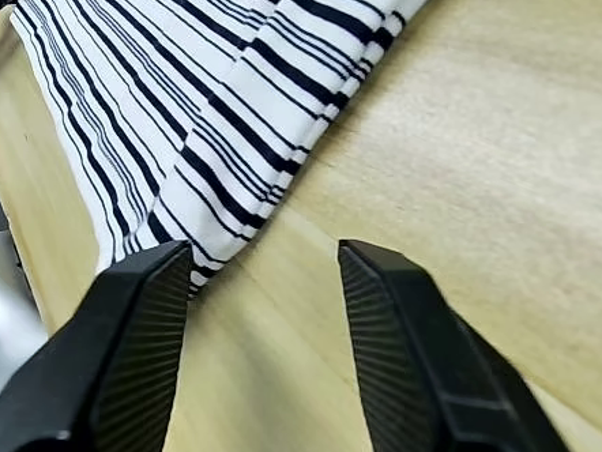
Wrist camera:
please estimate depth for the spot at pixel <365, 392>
About 99 mm.

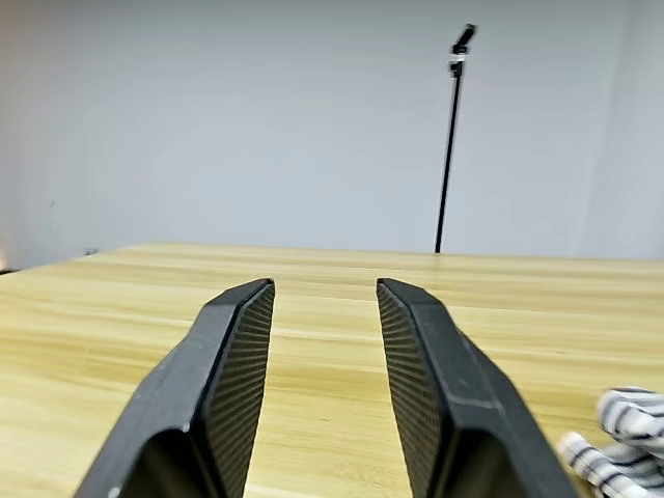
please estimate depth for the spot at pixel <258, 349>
About 81 mm.

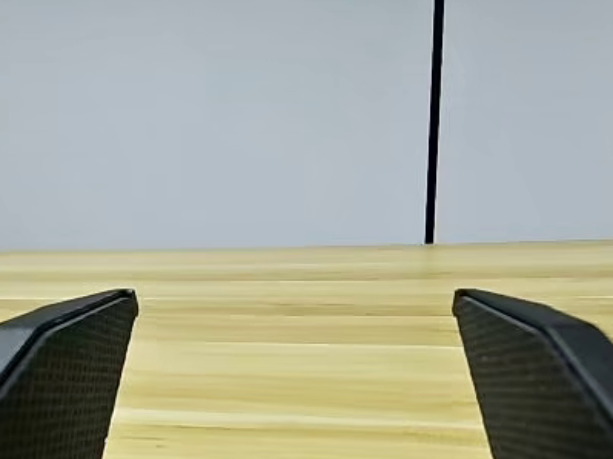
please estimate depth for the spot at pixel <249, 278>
About 702 mm.

